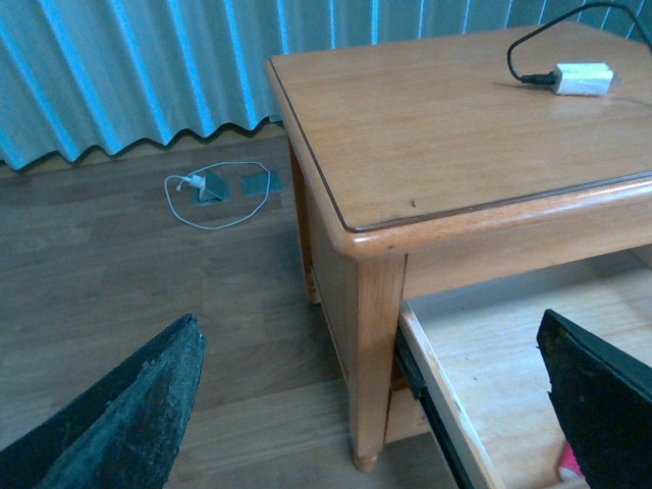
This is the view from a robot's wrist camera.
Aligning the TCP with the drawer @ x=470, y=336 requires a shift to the right.
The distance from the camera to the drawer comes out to 44.3 centimeters.
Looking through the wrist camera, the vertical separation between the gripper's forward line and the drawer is 23.4 centimeters down.
